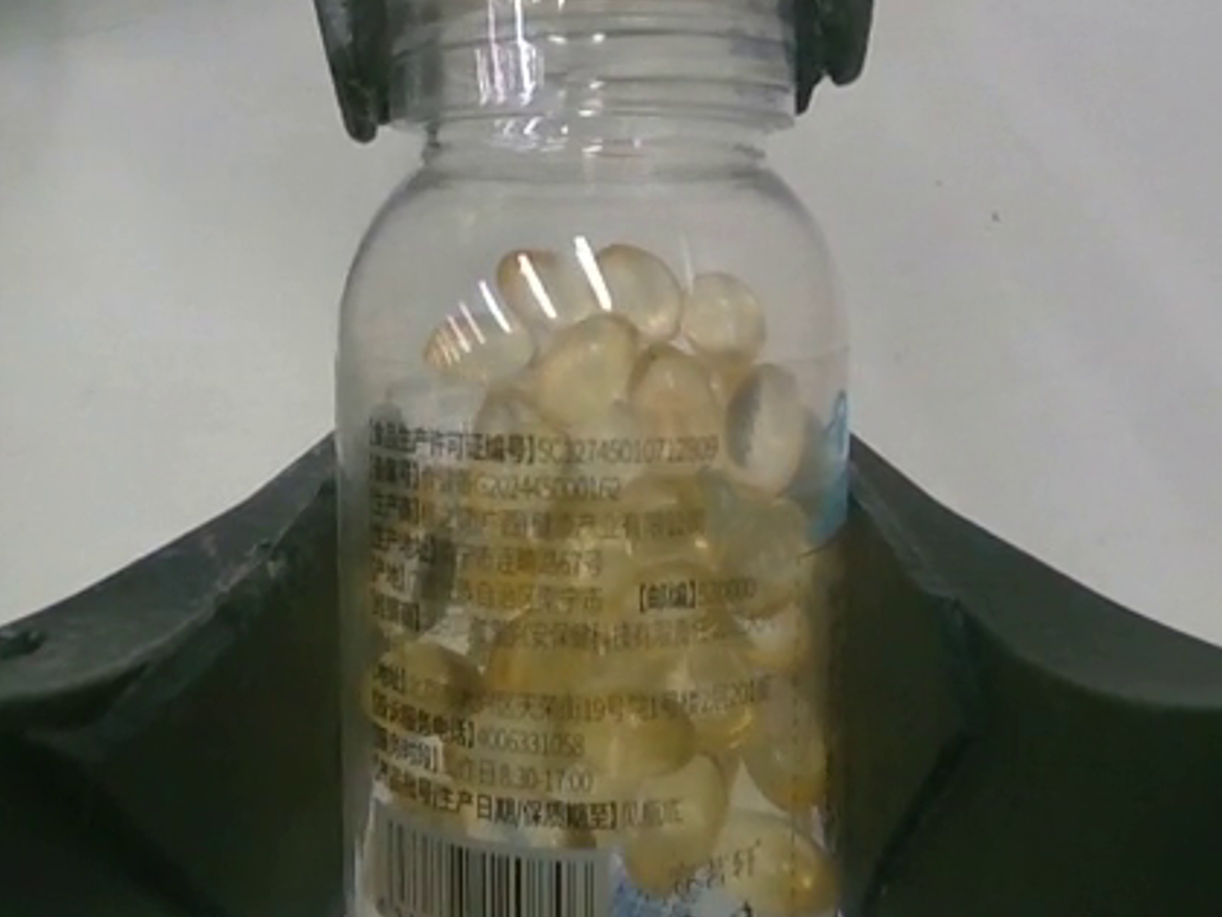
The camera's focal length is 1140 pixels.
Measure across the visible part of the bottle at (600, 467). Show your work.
Real size ≈ 4.8 cm
Endpoints: (341, 467), (845, 467)
Size in the image = 845 − 341 = 504 px
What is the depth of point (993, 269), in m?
0.459
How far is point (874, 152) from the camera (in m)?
0.503
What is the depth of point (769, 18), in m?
0.108
